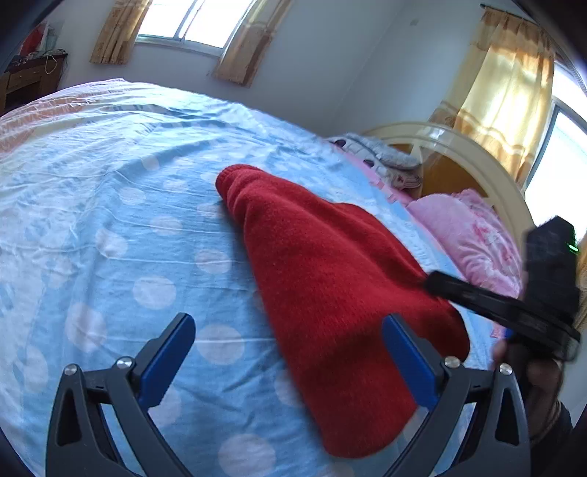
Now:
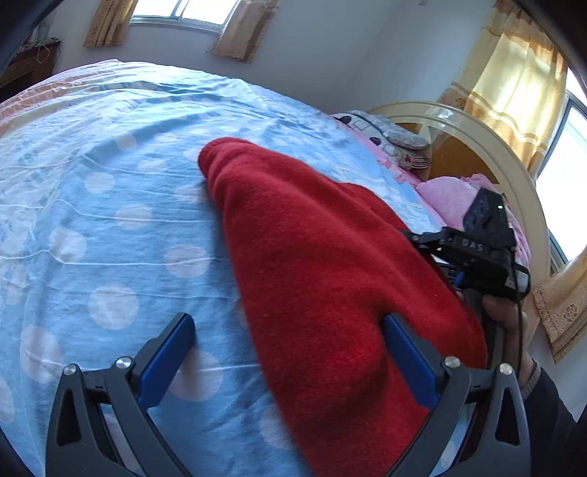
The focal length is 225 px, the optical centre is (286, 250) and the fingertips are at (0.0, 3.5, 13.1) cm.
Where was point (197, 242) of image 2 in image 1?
[220, 248]
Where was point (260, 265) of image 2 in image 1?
[273, 264]
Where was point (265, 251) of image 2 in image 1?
[277, 251]
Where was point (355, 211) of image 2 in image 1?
[346, 226]
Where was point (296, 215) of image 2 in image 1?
[299, 224]
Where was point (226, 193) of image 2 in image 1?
[246, 208]
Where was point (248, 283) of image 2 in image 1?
[264, 278]
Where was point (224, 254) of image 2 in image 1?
[242, 258]
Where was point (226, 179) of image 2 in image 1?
[246, 198]
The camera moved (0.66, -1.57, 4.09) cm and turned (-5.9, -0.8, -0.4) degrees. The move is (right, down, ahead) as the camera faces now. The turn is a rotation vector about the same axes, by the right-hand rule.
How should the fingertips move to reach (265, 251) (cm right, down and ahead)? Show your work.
Match in image 1: (277, 251)
Lens distortion: small
Without the rotation = (277, 251) rotated by (5.9, 0.8, 0.4) degrees = (280, 228)
Disparity in y = 228 − 251 = -23 px
Pixels from centre = 228 − 250 = -22 px
Depth = (focal length × move down − pixels from centre × move ahead) / disparity = (225 × (-1.57) − (-22) × 4.09) / (-23) = (-353.25 − (-89.98)) / (-23) = -263.27 / (-23) = 11.4 cm
Right of the camera = (x − centre x) × depth / focal length = (265 − 286) × 11.4 / 225 = -1.1 cm
Down from the camera = (y − centre y) × depth / focal length = (251 − 250) × 11.4 / 225 = 0.1 cm
Offset = (right, down, depth) − fingertips = (-1.1, 0.1, 11.4) − (0.0, 3.5, 13.1) = (-1.1, -3.4, -1.7) cm
If I closed now, would that point be between the fingertips? no
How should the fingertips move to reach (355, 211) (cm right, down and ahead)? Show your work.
Match in image 1: (346, 226)
Lens distortion: too large to triangulate
Depth by eye ≈ 16.3 cm
Right of the camera ≈ 5.2 cm
Down from the camera ≈ -3.0 cm
Offset = (right, down, depth) − fingertips = (5.2, -3.0, 16.3) − (0.0, 3.5, 13.1) = (5.2, -6.5, 3.2) cm
If I closed now, would that point be between the fingertips? no
